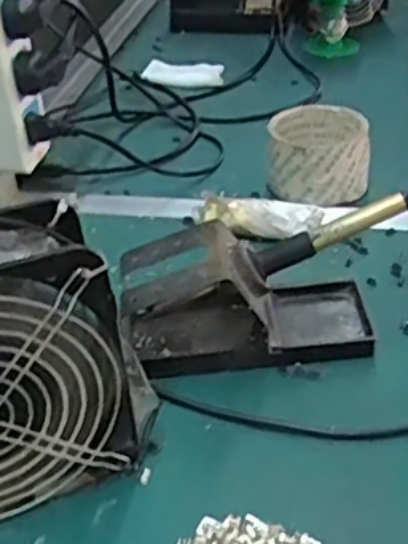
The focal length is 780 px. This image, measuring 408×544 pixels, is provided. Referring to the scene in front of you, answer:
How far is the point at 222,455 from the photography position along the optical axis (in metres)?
0.44

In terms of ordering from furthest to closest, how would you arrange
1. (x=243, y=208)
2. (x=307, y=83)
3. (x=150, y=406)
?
1. (x=307, y=83)
2. (x=243, y=208)
3. (x=150, y=406)

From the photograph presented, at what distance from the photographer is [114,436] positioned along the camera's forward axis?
41.8 centimetres

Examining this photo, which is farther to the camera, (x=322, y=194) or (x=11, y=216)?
(x=322, y=194)

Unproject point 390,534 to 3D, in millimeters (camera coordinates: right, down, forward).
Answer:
(96, 136, 392)

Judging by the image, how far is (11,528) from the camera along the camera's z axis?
1.334ft

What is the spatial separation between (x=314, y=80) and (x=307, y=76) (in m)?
0.02

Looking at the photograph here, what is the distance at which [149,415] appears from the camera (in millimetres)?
435

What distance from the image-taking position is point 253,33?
1.01 metres

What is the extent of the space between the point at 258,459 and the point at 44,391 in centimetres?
13.1

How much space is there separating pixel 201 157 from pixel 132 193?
3.58 inches

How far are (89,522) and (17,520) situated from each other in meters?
0.04

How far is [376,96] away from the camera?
3.066 ft

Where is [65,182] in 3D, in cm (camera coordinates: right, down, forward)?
(-12.1, -7.8, 71.0)

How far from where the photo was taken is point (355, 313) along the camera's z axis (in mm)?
525

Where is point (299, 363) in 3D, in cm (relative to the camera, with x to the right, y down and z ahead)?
(6.1, 5.9, 49.3)

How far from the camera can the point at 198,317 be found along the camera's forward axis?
1.783 ft

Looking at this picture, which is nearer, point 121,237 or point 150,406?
point 150,406

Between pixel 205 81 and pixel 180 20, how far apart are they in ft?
0.66

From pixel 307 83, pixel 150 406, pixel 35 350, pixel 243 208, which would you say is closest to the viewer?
pixel 35 350

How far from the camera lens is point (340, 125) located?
68.3 cm

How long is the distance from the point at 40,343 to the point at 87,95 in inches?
20.78

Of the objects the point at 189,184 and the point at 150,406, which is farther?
the point at 189,184
